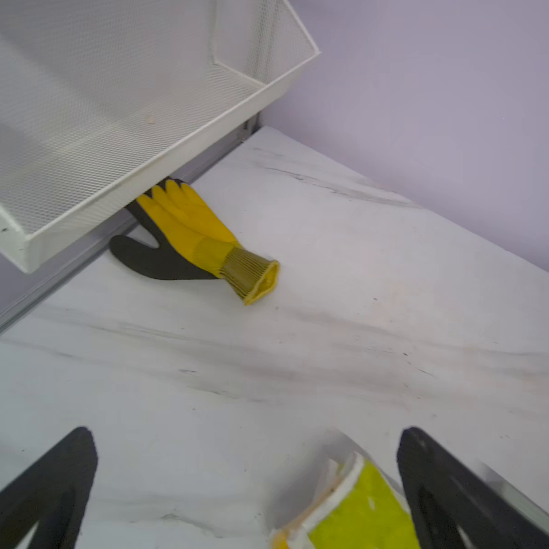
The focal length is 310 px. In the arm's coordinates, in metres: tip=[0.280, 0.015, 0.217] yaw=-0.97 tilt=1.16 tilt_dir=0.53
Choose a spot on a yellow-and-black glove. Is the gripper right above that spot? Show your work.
Yellow-and-black glove: at (194, 233)
Going straight down, the gripper lands at: (214, 501)
Gap right in the picture ~ -0.047 m
Gap up in the picture ~ 0.249 m
Picture right, in the arm's axes = (cos(yaw), sin(yaw)) = (cos(-0.97), sin(-0.97)) = (0.565, -0.825)
Picture up, in the arm's axes = (-sin(yaw), cos(yaw)) = (0.825, 0.565)
Move = gap right * picture right + gap up * picture up = -0.047 * (0.565, -0.825) + 0.249 * (0.825, 0.565) = (0.179, 0.179) m
Goal = tip + move = (0.280, 0.015) + (0.179, 0.179) = (0.459, 0.194) m
Length of the move = sqrt(0.179**2 + 0.179**2) = 0.253 m
Lined up (within 0.02 m)? 0.253 >= 0.02, so no
